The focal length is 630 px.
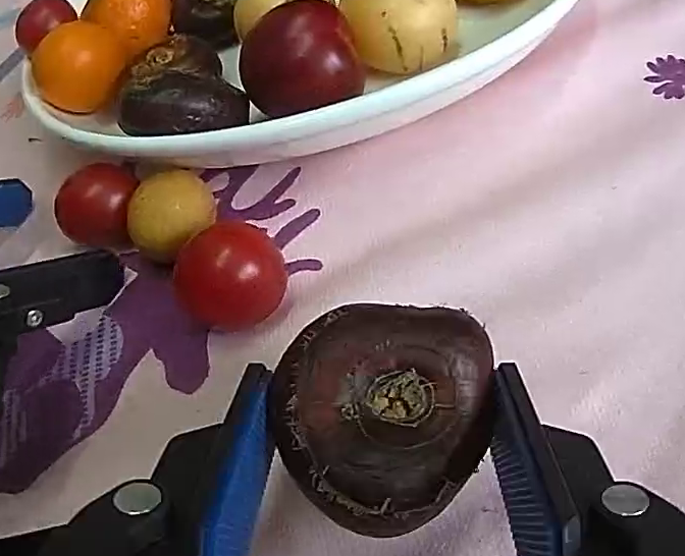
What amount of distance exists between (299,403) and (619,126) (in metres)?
0.139

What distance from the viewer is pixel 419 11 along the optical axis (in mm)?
191

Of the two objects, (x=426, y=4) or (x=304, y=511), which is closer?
(x=304, y=511)

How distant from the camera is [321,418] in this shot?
4.45 inches

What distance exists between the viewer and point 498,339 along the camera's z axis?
15.4 centimetres

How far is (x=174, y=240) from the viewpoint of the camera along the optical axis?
0.182 m

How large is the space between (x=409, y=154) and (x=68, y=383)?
0.130m

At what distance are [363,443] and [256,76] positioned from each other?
122 mm

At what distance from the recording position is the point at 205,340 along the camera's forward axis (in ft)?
0.576

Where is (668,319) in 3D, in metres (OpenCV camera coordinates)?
(0.082, 0.012, 0.144)

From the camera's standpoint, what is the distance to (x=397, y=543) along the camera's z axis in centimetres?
13.2

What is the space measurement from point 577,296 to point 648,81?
0.095 m

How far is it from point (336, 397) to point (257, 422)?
1.5 cm

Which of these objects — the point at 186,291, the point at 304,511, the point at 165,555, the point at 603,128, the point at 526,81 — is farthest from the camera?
the point at 526,81

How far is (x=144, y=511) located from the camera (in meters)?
0.078

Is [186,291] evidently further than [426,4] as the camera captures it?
No

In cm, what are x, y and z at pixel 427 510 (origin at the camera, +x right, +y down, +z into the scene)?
(1.5, 4.3, 11.0)

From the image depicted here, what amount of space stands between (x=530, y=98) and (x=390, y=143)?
0.051 m

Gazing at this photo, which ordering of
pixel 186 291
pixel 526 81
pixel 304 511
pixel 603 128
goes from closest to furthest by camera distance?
pixel 304 511 → pixel 186 291 → pixel 603 128 → pixel 526 81

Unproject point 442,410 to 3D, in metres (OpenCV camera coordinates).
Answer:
(0.018, 0.024, 0.111)

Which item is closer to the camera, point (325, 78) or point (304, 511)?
point (304, 511)

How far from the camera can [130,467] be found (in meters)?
0.157

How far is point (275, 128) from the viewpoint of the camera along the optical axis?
164 mm
